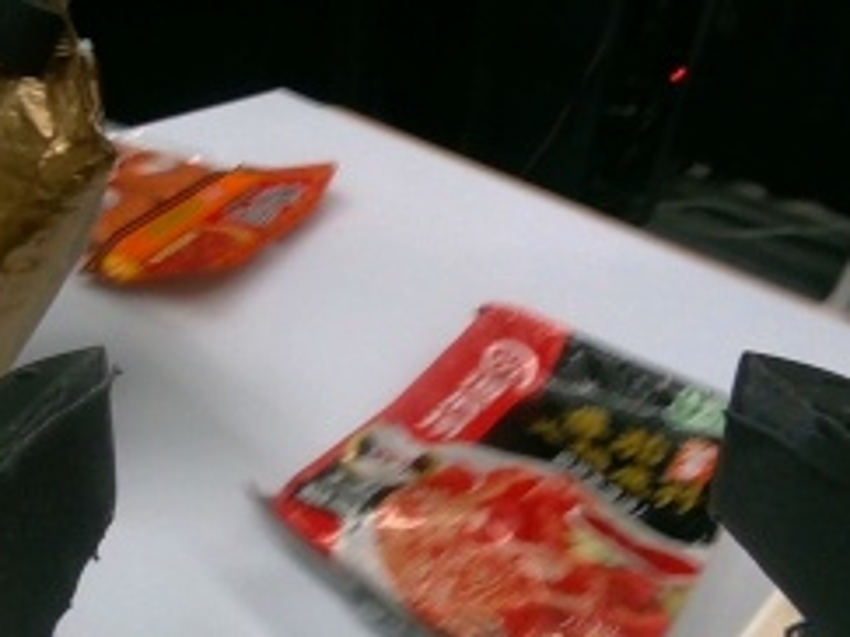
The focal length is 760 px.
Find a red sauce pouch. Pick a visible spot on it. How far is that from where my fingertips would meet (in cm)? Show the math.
Where the fingertips would meet: at (397, 400), depth ≈ 11.2 cm
Red sauce pouch: at (501, 512), depth ≈ 27.6 cm
Forward = object depth - fingertip depth = 27.6 - 11.2 = 16.4 cm
Right of the fingertips ≈ 5.1 cm
Down from the fingertips ≈ 5.1 cm
Total distance = √(forward² + right² + down²) = √(16.4² + 5.1² + 5.1²) = 17.9 cm
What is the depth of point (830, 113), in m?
1.911
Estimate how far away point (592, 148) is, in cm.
171.3
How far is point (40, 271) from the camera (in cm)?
25.1
